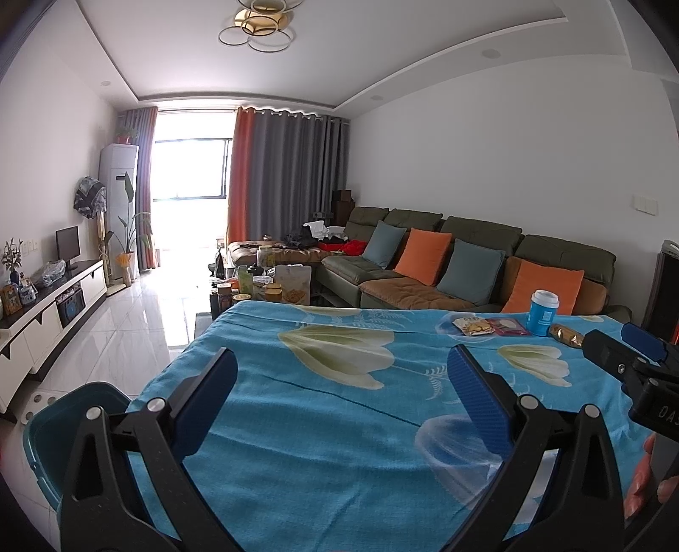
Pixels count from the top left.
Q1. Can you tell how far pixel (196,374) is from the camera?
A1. 0.8 ft

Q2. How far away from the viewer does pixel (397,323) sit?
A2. 1.3 ft

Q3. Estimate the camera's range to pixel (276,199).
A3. 11.3 ft

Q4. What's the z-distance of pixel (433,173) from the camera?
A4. 7.5 ft

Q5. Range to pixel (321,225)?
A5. 10.0 ft

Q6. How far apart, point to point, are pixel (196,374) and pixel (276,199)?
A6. 11.5 ft

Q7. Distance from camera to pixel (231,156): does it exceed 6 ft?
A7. Yes

